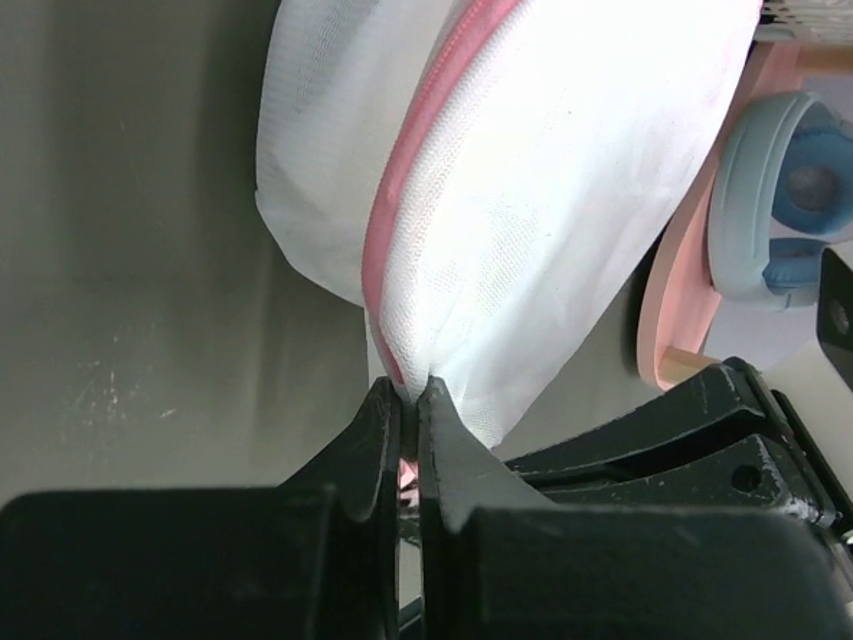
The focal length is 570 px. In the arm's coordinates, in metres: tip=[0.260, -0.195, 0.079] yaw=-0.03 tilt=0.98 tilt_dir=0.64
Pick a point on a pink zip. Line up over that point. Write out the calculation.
Pink zip: pixel (415, 143)
Spot straight below the gripper: (259, 333)
Error right in the picture ≈ -0.016 m (measured in the arm's xy plane; from this camera angle, the point appears right of the landing spot)
Error up in the picture ≈ 0.063 m
Picture right, in the arm's axes = (cos(yaw), sin(yaw)) = (cos(-0.03), sin(-0.03)) = (1.000, -0.030)
Picture up, in the arm's axes = (-sin(yaw), cos(yaw)) = (0.030, 1.000)
Move = error right × picture right + error up × picture up = -0.016 × (1.000, -0.030) + 0.063 × (0.030, 1.000) = (-0.014, 0.063) m
Target = tip + move = (0.260, -0.195) + (-0.014, 0.063) = (0.246, -0.132) m
Length of the move = √((-0.014)² + 0.063²) = 0.065 m
Already lined up (within 0.02 m)? 0.065 ≥ 0.02, so no
